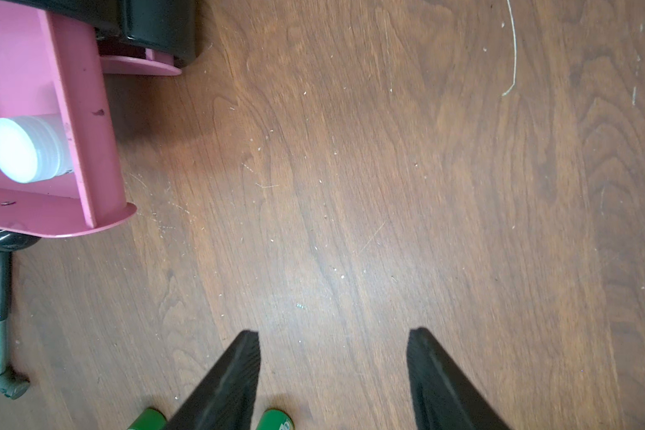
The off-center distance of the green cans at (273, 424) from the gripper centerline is 58 mm left.
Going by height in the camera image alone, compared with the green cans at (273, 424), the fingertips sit higher.
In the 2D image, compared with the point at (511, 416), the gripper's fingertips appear higher.
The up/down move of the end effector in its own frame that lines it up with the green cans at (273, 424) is 193 mm down.
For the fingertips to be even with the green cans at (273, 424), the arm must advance 70 mm.
